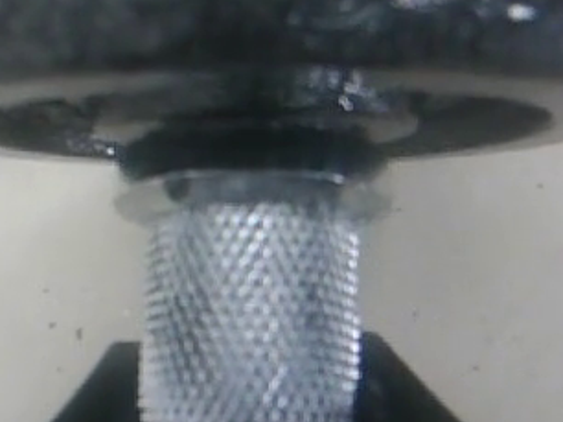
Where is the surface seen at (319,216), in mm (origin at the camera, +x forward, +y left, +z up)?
(95, -4, -1)

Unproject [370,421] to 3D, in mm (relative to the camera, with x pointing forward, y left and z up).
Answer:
(98, -10, -23)

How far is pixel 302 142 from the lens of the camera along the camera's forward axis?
0.093 m

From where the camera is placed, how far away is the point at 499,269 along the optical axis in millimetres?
166

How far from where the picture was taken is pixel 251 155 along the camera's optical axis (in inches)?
3.62

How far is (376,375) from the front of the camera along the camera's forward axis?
105mm

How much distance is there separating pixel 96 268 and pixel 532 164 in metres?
0.086

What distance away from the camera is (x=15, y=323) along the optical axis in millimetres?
176

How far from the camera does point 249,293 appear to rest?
9.3 centimetres

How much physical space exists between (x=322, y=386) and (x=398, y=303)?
7.2 centimetres

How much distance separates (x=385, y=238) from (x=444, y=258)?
0.45 inches

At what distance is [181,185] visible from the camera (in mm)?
93

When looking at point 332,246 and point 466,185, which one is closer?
point 332,246

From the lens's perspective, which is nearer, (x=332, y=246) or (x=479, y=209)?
(x=332, y=246)

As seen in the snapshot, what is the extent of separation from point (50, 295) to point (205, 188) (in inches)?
3.70

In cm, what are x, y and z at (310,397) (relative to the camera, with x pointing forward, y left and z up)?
(9.5, -0.3, -2.0)

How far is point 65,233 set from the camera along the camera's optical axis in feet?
0.592

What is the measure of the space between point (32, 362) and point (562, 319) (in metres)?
0.099

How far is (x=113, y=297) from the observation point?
17.5 centimetres
